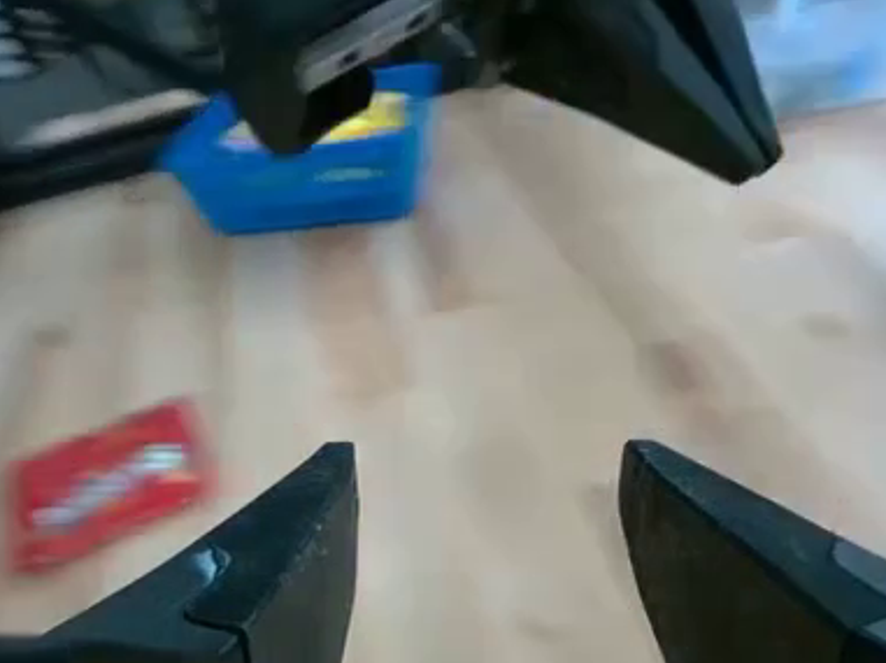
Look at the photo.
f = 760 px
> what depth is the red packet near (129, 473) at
about 319 millimeters
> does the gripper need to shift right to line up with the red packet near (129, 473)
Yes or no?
no
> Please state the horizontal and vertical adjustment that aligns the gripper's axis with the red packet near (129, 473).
left by 142 millimeters, down by 104 millimeters
